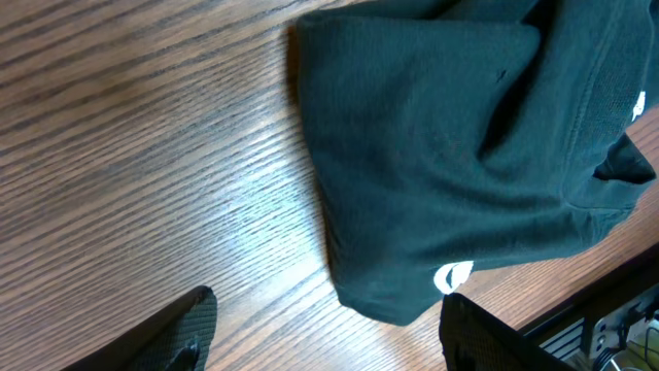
Input: The T-shirt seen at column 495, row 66, relative to the gripper: left side or right side?
a) right
b) left
Output: a
Input: Along the gripper's forward direction, how far do the fingertips have left to the T-shirt?
a) 75mm
b) 42mm
Output: a
